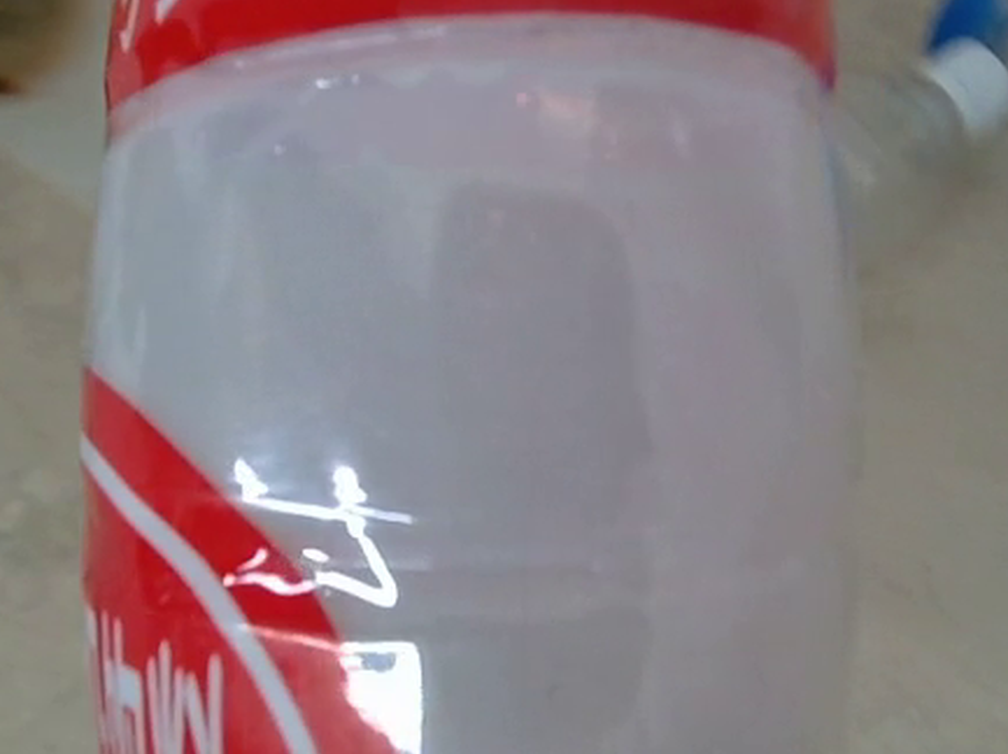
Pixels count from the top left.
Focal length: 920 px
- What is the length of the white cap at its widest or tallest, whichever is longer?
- 1.4 inches
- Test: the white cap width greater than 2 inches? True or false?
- False
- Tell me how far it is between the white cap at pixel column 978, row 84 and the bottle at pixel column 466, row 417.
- 12.7 inches
